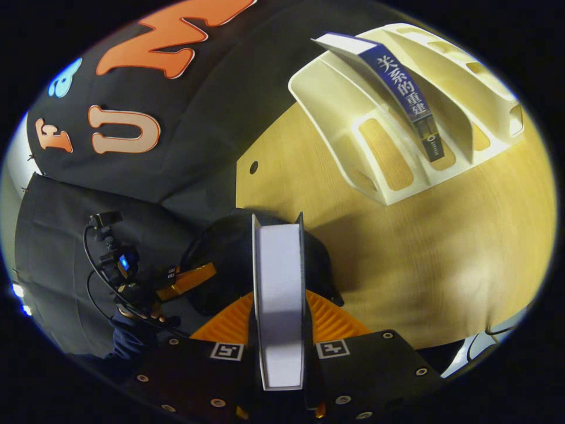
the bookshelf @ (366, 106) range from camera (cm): 30.0
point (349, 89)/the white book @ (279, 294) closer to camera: white book @ (279, 294)
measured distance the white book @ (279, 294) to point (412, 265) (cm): 22.7
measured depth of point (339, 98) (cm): 28.7
